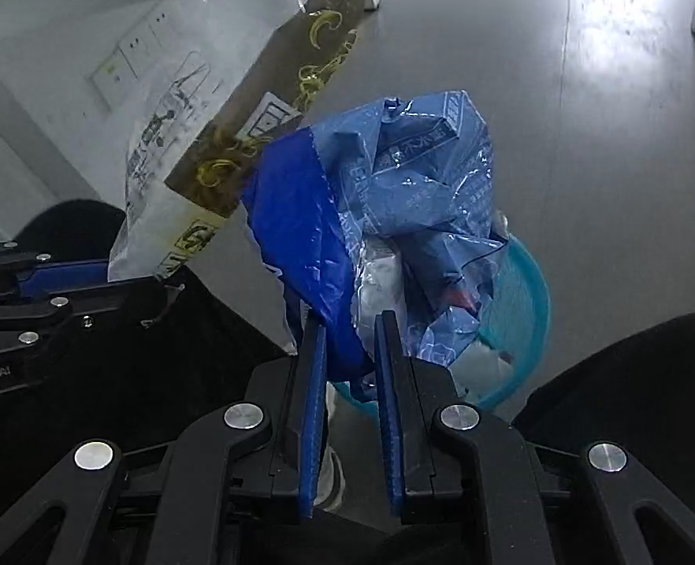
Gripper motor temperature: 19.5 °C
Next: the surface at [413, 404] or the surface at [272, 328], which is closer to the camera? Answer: I'd say the surface at [413, 404].
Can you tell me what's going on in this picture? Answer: A black gripper with blue-lined jaws is at a crumpled blue plastic bag above a small bin, while another plastic bag is held up on the left over a grey floor.
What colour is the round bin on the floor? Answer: Teal
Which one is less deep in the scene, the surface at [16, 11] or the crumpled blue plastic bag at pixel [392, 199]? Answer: The closer one is the crumpled blue plastic bag at pixel [392, 199].
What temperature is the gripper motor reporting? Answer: The gripper motor is at 19.5 °C.
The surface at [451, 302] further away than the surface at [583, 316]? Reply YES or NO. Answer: NO.
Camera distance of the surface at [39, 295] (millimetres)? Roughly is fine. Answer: I'd say 159 mm.
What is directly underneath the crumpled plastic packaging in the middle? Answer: A round bin
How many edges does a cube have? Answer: Twelve
